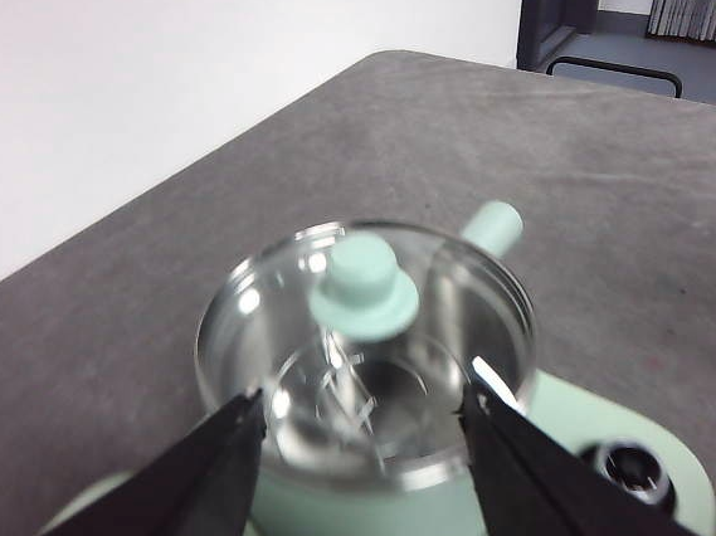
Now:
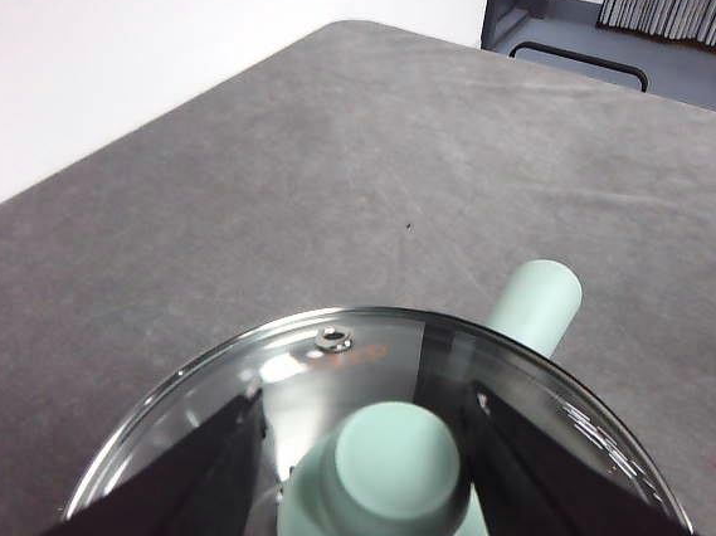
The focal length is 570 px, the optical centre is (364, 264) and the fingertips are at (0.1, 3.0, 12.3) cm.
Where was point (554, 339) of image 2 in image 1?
[498, 250]
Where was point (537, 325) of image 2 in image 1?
[487, 241]
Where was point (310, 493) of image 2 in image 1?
[324, 286]
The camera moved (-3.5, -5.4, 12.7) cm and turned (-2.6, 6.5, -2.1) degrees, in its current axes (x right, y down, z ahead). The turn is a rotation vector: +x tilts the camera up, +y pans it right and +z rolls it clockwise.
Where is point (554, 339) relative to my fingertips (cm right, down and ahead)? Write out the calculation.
Match in image 1: (498, 250)
Lens distortion: small
Corrected for the turn = (498, 250) rotated by (2.6, -6.5, 2.1) degrees = (432, 228)
Disparity in x = 432 - 554 = -122 px
Pixels from centre = 432 - 364 = 68 px
Depth = (focal length * move right - pixels from centre * move ahead) / disparity = (570 * (-3.5) - 68 * 12.7) / (-122) = (-1995 - 863.6) / (-122) = -2858.6 / (-122) = 23.4 cm
Right of the camera = (x - centre x) * depth / focal length = (554 - 364) * 23.4 / 570 = 7.8 cm
Down from the camera = (y - centre y) * depth / focal length = (339 - 264) * 23.4 / 570 = 3.1 cm
From the fingertips = (right, down, depth) - fingertips = (7.8, 3.1, 23.4) - (0.1, 3.0, 12.3) = (7.7, 0.1, 11.1) cm
Between the fingers? no
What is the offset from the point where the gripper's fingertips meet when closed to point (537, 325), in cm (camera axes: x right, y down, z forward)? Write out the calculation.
Match in image 1: (487, 241)
Lens distortion: small
Corrected for the turn = (487, 241) rotated by (2.6, -6.5, 2.1) degrees = (422, 219)
Disparity in x = 422 - 537 = -115 px
Pixels from centre = 422 - 364 = 58 px
Depth = (focal length * move right - pixels from centre * move ahead) / disparity = (570 * (-3.5) - 58 * 12.7) / (-115) = (-1995 - 736.6) / (-115) = -2731.6 / (-115) = 23.8 cm
Right of the camera = (x - centre x) * depth / focal length = (537 - 364) * 23.8 / 570 = 7.2 cm
Down from the camera = (y - centre y) * depth / focal length = (325 - 264) * 23.8 / 570 = 2.5 cm
From the fingertips = (right, down, depth) - fingertips = (7.2, 2.5, 23.8) - (0.1, 3.0, 12.3) = (7.1, -0.5, 11.5) cm
Between the fingers? no
